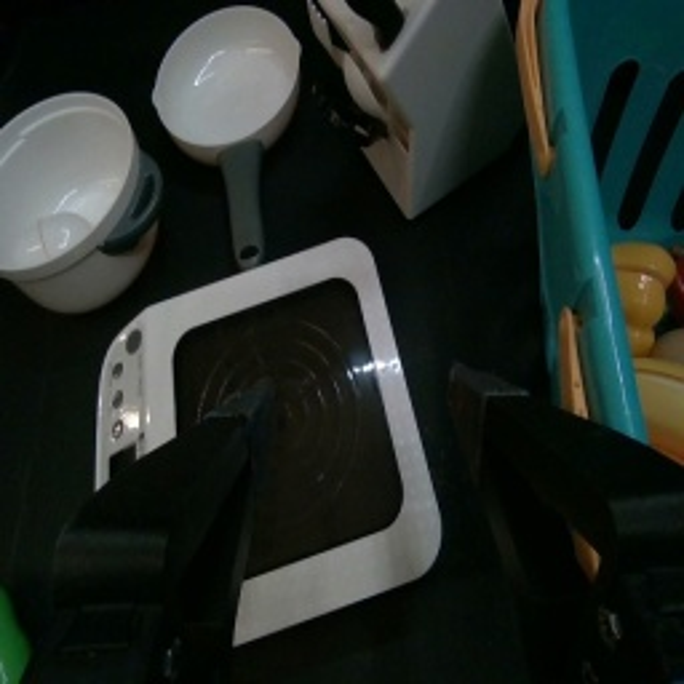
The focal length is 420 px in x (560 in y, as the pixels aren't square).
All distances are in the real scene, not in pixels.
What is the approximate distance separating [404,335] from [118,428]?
0.552ft

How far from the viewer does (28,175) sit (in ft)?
0.954

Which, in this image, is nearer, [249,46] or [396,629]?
[396,629]

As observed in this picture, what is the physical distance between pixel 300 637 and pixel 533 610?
0.134 meters

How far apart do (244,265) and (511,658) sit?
20.8 centimetres

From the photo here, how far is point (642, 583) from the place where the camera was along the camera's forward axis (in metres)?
0.070

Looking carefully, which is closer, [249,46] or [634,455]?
[634,455]

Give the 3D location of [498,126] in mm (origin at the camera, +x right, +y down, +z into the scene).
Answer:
(101, -105, 273)

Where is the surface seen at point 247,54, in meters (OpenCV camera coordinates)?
(-0.080, -0.176, 0.342)

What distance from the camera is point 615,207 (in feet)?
0.847

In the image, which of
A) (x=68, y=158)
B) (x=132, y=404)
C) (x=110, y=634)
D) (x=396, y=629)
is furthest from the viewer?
(x=68, y=158)

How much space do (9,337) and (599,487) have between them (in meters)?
0.347

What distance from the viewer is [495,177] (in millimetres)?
294

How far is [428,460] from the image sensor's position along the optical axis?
0.745 ft

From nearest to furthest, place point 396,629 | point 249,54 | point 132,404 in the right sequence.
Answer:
point 396,629
point 132,404
point 249,54

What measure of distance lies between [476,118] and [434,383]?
125 mm

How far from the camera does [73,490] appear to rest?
24.2cm

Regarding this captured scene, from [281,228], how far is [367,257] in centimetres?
7.8

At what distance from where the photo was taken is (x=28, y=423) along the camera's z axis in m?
0.260

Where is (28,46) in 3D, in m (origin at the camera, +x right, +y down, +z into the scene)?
(-0.309, -0.215, 0.406)

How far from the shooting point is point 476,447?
127mm

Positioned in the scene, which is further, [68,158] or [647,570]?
[68,158]

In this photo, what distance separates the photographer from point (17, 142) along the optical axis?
0.284m
